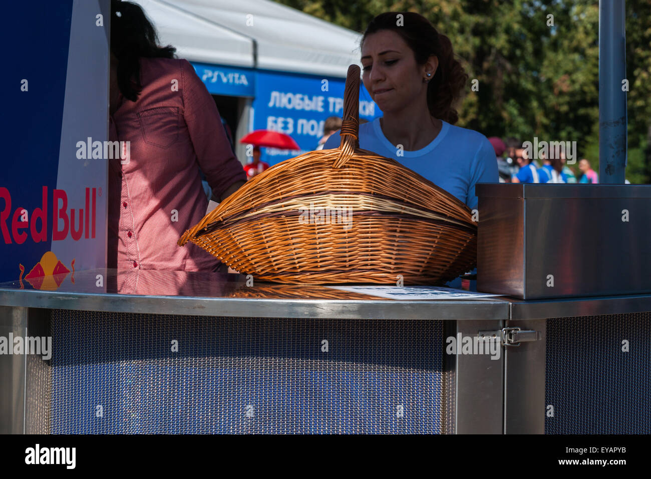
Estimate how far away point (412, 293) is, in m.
1.50
